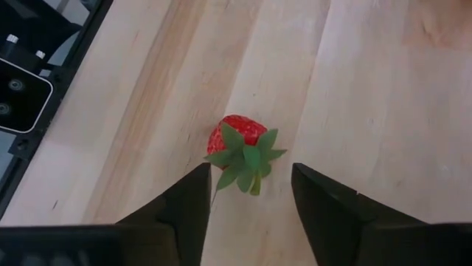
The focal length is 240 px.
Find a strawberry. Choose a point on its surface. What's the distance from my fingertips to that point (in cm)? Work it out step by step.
Where the fingertips would meet: at (258, 172), depth: about 10.9 cm
Strawberry: at (241, 140), depth: about 12.6 cm
Ahead = object depth - fingertip depth = 12.6 - 10.9 = 1.7 cm
Right of the fingertips: about -0.7 cm
Down from the fingertips: about -1.4 cm
Straight-line distance = sqrt(ahead^2 + right^2 + down^2) = sqrt(1.7^2 + (-0.7)^2 + (-1.4)^2) = 2.3 cm
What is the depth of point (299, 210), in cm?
9.8
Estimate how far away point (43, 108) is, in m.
0.178
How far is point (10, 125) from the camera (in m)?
0.163
